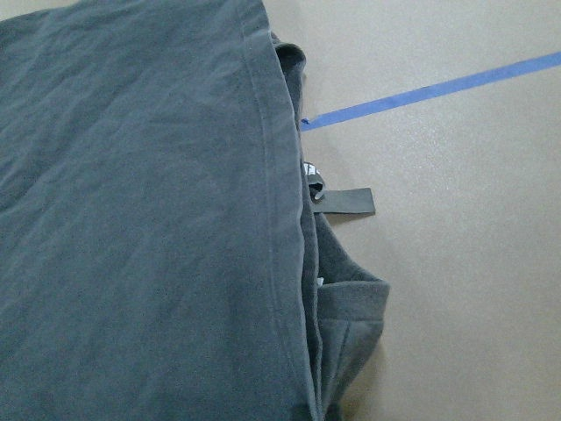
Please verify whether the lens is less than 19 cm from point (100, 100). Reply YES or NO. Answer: NO
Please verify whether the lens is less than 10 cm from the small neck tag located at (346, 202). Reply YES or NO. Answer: NO
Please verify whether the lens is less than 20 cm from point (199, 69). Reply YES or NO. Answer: NO
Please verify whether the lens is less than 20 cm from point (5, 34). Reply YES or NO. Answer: NO
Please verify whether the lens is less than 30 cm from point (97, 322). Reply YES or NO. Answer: YES
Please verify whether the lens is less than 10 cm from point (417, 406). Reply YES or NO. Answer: NO
